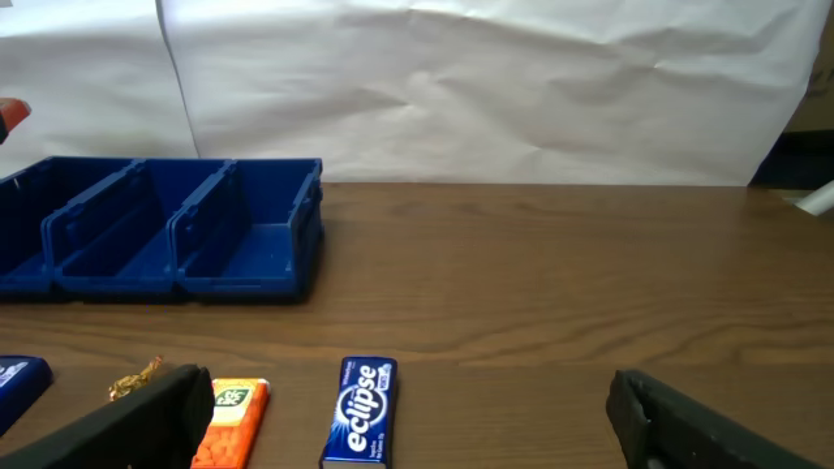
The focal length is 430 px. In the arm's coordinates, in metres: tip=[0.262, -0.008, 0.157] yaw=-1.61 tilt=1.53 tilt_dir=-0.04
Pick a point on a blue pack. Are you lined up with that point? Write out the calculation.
Blue pack: at (357, 447)
Going straight down, the gripper lands: below the image
Error right in the image ≈ -0.031 m
Error up in the image ≈ 0.074 m
Image right, in the arm's axes = (cos(yaw), sin(yaw)) = (cos(-1.61), sin(-1.61)) = (-0.039, -0.999)
Image up, in the arm's axes = (-sin(yaw), cos(yaw)) = (0.999, -0.039)
Move = error right × image right + error up × image up = -0.031 × (-0.039, -0.999) + 0.074 × (0.999, -0.039) = (0.075, 0.028) m
Target = tip + move = (0.262, -0.008) + (0.075, 0.028) = (0.337, 0.020) m
Distance to move = √(0.075² + 0.028²) = 0.080 m
Lined up (within 0.02 m)? 0.080 ≥ 0.02, so no
